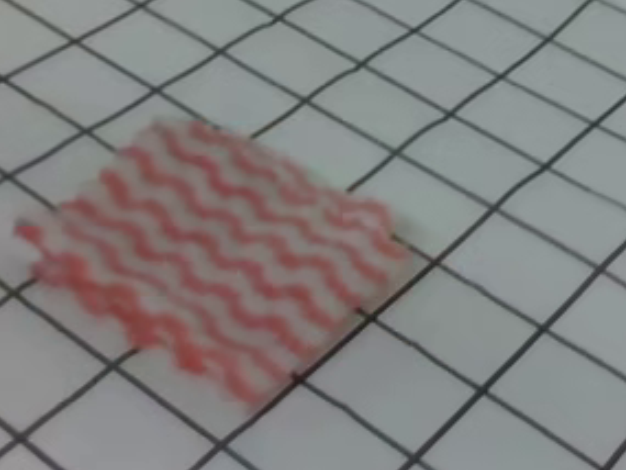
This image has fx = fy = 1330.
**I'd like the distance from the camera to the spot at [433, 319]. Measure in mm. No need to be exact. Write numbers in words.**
four hundred sixty-four millimetres

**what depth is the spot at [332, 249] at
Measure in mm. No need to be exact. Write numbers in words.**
four hundred seventy-one millimetres

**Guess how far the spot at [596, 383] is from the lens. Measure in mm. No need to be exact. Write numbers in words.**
four hundred fifty-nine millimetres

